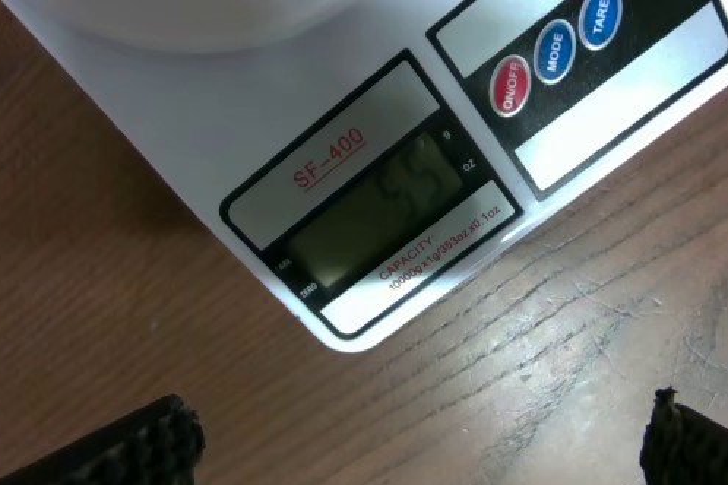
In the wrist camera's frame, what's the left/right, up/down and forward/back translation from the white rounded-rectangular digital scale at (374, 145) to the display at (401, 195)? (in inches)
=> right by 0.3, down by 0.5, forward by 0.2
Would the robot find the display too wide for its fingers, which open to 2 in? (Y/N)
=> N
